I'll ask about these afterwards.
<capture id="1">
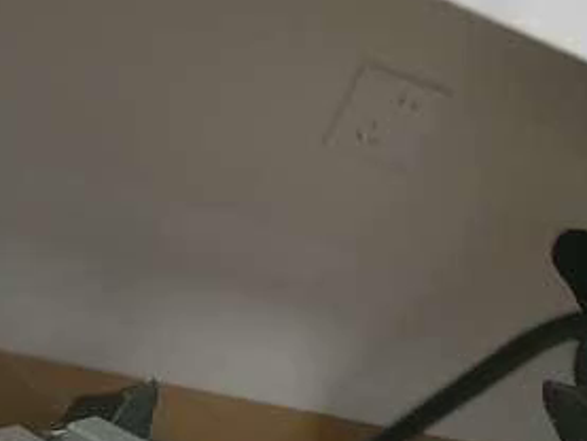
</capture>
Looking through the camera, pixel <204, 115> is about 723 mm away.
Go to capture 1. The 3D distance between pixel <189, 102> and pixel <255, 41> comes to 79 mm.
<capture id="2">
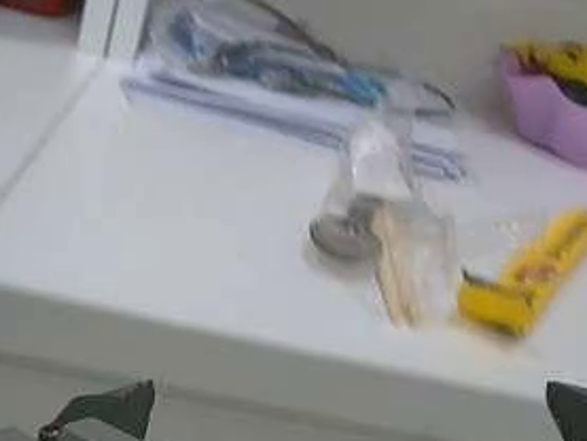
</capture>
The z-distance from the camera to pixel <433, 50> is 796 mm.
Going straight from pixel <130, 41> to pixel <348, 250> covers 290 mm.
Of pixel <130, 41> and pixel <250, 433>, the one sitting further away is pixel <130, 41>.
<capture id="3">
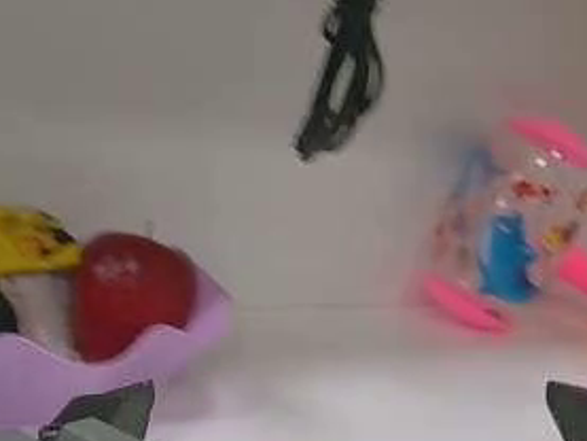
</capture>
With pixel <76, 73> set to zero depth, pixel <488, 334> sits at 119 mm.
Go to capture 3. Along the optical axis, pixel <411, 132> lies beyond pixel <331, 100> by 312 mm.
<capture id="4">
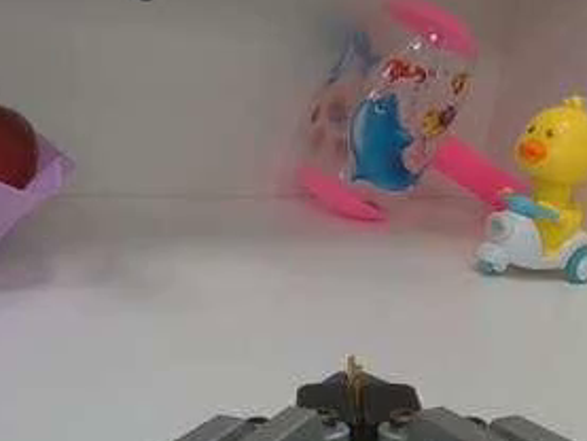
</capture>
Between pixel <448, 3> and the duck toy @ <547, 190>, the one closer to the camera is the duck toy @ <547, 190>.
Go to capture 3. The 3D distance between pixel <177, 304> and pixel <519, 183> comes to 309 mm.
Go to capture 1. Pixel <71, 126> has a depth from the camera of 714 mm.
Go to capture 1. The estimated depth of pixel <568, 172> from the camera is 815 mm.
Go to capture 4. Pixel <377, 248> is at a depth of 591 mm.
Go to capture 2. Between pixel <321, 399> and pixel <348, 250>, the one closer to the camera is pixel <321, 399>.
